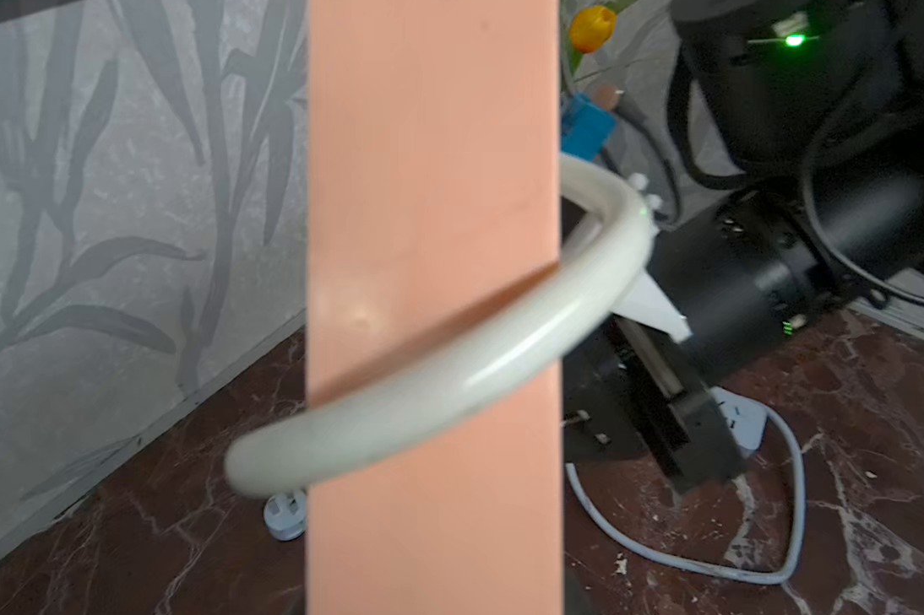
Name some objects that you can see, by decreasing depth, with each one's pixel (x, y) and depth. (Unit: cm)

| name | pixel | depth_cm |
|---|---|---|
| orange flower | [591, 27] | 47.7 |
| white plastic ring | [393, 414] | 6.2 |

